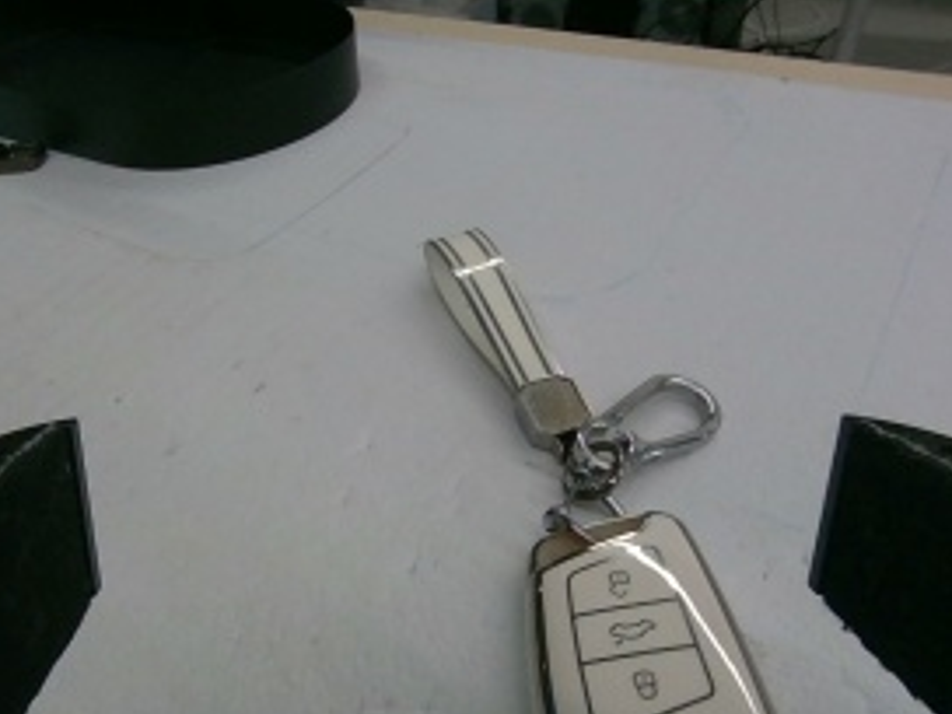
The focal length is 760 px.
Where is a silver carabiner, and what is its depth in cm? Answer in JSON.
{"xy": [610, 453], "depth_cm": 18.9}
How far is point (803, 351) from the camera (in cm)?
21.5
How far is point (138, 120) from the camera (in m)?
0.331
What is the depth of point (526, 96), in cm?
36.1
